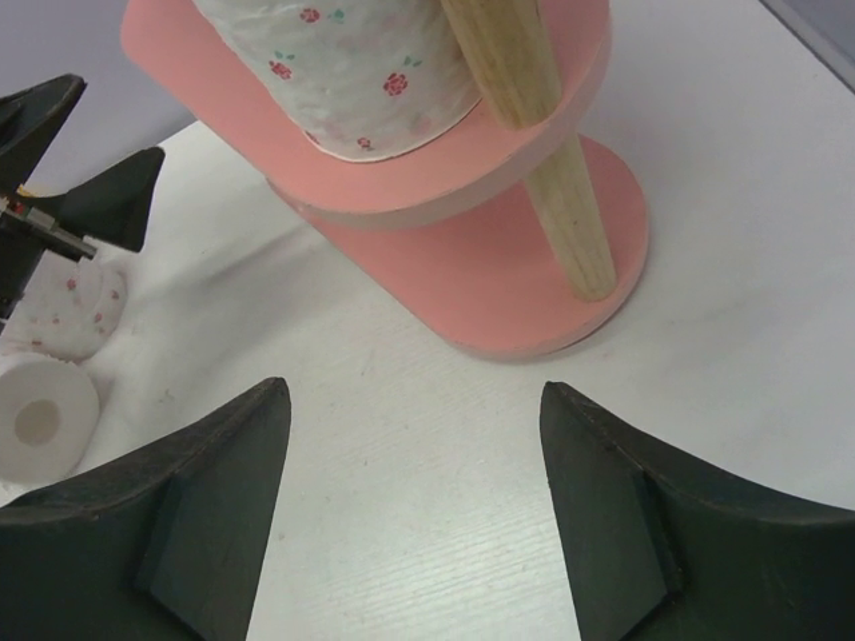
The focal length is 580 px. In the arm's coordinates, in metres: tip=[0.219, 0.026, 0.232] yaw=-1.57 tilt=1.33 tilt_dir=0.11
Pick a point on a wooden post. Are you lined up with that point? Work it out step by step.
Wooden post: at (513, 36)
Where the gripper would land if lowered vertically: (574, 504)
Offset right in the image: about 0.033 m, ignoring height (the point only appears left of the landing spot because of the viewpoint)
Offset up in the image: about 0.120 m
Image right, in the arm's axes = (cos(yaw), sin(yaw)) = (cos(-1.57), sin(-1.57)) = (0.001, -1.000)
Image up, in the arm's axes = (-sin(yaw), cos(yaw)) = (1.000, 0.001)
Move = offset right * image right + offset up * image up = 0.033 * (0.001, -1.000) + 0.120 * (1.000, 0.001) = (0.120, -0.033) m
New position = tip + move = (0.219, 0.026) + (0.120, -0.033) = (0.339, -0.007) m
Length of the move = sqrt(0.120^2 + (-0.033)^2) = 0.124 m
Lined up (within 0.02 m)? 0.124 >= 0.02, so no
